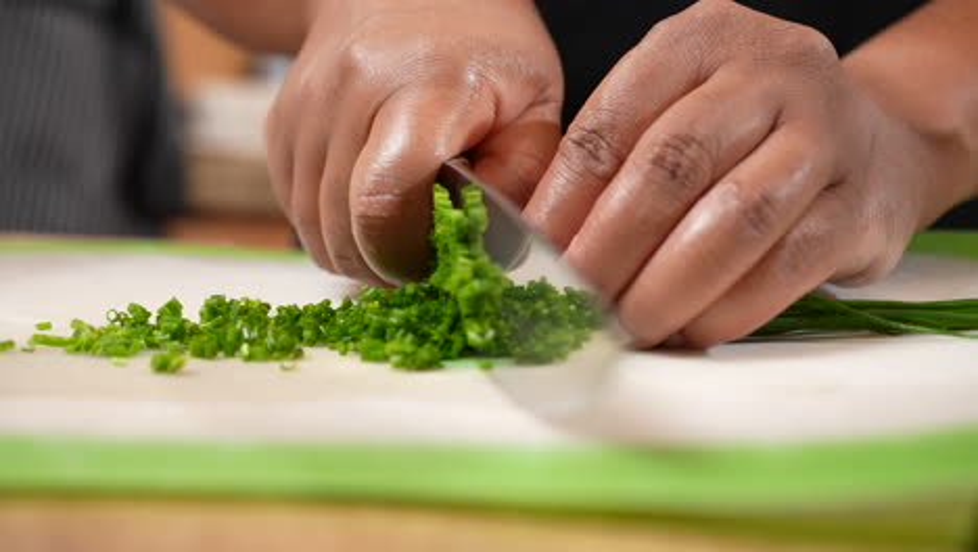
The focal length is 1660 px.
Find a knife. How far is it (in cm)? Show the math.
Position in the image: (529, 266)
Opposite edges: (460, 157), (584, 412)
Size in pixels = sqrt((584 - 460)^2 + (412 - 157)^2) = 284 px
True size: about 7.5 cm
Depth = focal length * true size / size in pixels = 1660 * 7.5 / 284 = 43.8 cm
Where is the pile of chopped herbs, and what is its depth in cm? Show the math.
Position in the image: (366, 320)
Opposite edges: (11, 346), (588, 295)
Size in pixels = sqrt((588 - 11)^2 + (346 - 295)^2) = 579 px
True size: about 16.8 cm
Depth = focal length * true size / size in pixels = 1660 * 16.8 / 579 = 48.2 cm
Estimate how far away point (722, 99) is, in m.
0.465
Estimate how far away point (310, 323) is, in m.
0.504
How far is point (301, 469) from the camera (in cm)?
39.3
